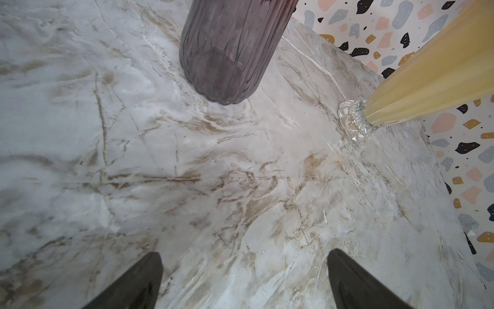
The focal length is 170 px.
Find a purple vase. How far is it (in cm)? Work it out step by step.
Pixel: (232, 32)
Endpoints: (186, 19), (270, 58)
Apparent size = sqrt((270 - 186)^2 + (58 - 19)^2) = 93 px
True size: about 9.1 cm
Depth = focal length * true size / apparent size = 170 * 9.1 / 93 = 16.6 cm
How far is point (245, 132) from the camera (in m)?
0.23
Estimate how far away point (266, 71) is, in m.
0.28
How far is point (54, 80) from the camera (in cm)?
15.3
